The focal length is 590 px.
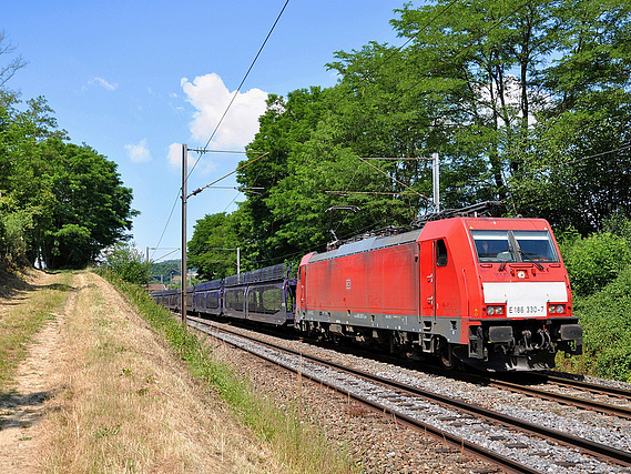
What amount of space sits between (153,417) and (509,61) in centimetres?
2310

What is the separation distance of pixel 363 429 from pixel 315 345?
1400cm

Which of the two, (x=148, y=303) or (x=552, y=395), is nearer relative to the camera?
(x=552, y=395)

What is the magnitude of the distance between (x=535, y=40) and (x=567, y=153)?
6.10 m

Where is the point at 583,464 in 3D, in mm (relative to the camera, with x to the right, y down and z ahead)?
(3072, 2602, 6668)

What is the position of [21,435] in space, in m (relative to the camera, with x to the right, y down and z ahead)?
(-3.33, 2.25, 6.71)

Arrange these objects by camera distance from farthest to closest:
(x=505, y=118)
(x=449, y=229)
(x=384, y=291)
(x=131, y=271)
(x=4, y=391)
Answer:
1. (x=131, y=271)
2. (x=505, y=118)
3. (x=384, y=291)
4. (x=449, y=229)
5. (x=4, y=391)

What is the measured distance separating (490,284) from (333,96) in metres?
24.9

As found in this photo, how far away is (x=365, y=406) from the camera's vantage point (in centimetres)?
1016

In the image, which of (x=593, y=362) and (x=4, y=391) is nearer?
(x=4, y=391)

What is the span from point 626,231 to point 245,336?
15459 millimetres

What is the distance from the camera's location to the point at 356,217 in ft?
96.2

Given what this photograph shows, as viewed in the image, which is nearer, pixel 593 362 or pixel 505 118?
pixel 593 362

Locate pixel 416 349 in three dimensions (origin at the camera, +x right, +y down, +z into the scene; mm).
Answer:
(2545, 2823, 14761)

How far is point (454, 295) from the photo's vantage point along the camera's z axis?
39.8ft

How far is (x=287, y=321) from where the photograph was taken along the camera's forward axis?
87.3 ft

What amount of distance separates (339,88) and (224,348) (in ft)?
65.9

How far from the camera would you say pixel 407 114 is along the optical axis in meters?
25.8

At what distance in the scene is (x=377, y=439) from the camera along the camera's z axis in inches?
320

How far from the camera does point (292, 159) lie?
3860 cm

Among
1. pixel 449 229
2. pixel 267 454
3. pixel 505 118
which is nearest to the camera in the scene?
pixel 267 454

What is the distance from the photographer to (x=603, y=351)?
556 inches

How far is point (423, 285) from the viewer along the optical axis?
531 inches
